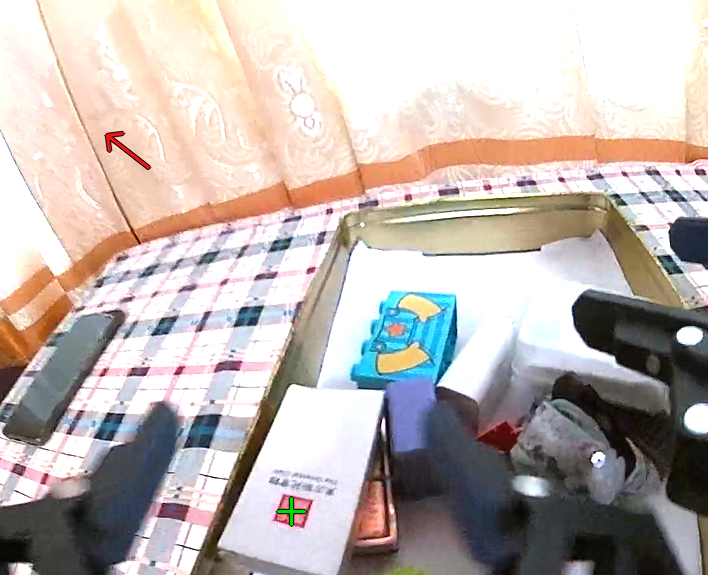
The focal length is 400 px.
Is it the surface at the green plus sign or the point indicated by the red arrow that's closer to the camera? surface at the green plus sign
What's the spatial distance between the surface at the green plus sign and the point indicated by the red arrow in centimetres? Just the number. 46.6
